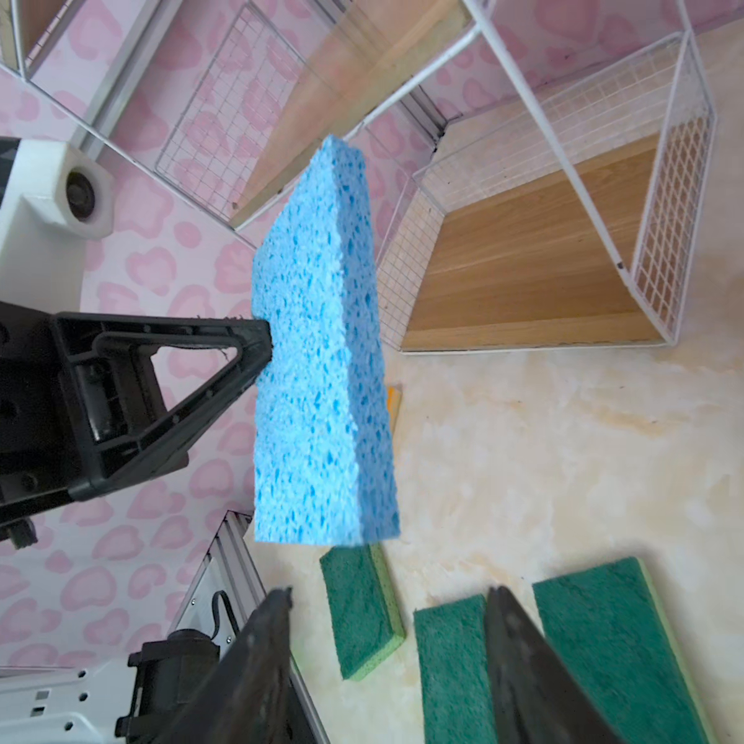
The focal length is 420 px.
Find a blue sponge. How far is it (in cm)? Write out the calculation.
Pixel: (323, 440)
Edge pixels: (302, 175), (328, 544)
Apparent size = √((328 − 302)² + (544 − 175)²) = 370 px
Actual size ≈ 11.7 cm
Depth = focal length × actual size ÷ apparent size = 420 × 11.7 ÷ 370 = 13.3 cm
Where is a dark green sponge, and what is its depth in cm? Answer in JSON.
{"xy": [447, 628], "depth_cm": 32.2}
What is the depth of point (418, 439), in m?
0.451
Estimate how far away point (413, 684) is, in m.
0.346
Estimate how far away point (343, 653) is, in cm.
38.6
